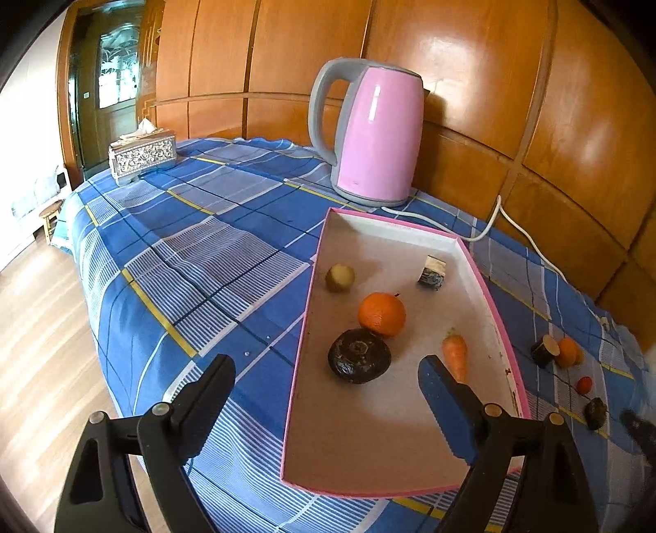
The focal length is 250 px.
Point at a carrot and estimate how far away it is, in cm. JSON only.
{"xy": [454, 347], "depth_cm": 19.0}
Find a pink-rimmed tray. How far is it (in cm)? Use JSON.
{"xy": [372, 439], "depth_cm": 14.6}
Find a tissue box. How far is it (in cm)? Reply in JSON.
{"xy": [133, 156], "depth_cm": 38.0}
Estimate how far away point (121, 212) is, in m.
0.309
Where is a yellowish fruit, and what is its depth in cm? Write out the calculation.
Pixel: (340, 278)
Edge pixels: (325, 277), (354, 277)
Size in the image = 354 - 325 = 29 px
True size ~ 2.7 cm
Depth = focal length * true size / size in the image = 250 * 2.7 / 29 = 23.3 cm
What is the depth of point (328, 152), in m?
0.366
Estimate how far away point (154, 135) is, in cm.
39.9
